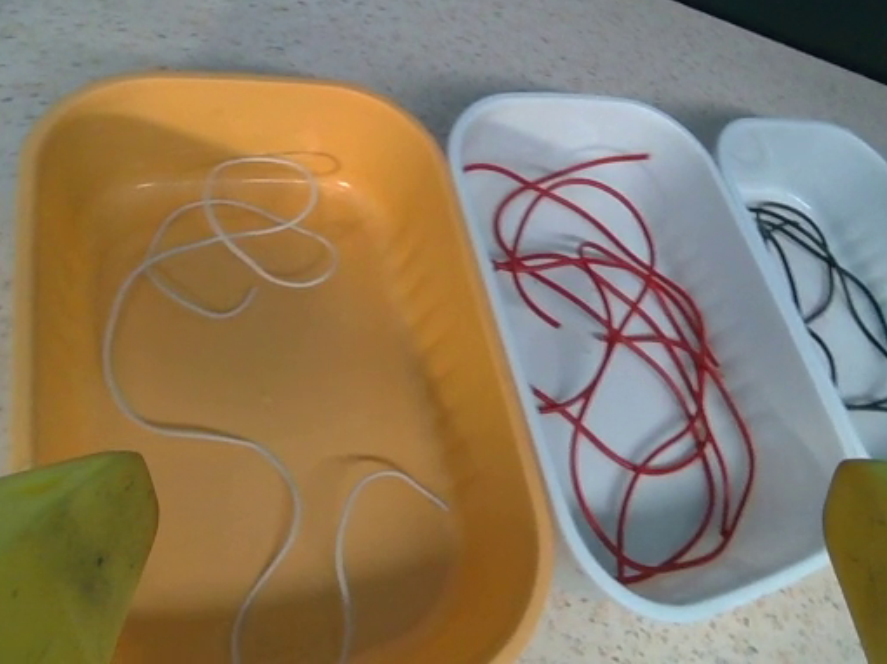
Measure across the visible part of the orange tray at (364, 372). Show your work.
Real size: about 16.3 cm
Edges: (16, 369), (506, 369)
Size in pixels = 506 - 16 = 490 px
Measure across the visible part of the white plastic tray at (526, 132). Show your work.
Real size: about 24.4 cm
Edges: (552, 95), (752, 597)
Size in pixels = sqrt((752 - 552)^2 + (597 - 95)^2) = 540 px
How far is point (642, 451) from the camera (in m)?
0.343
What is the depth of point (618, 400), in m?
0.352
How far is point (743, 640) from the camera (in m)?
0.317
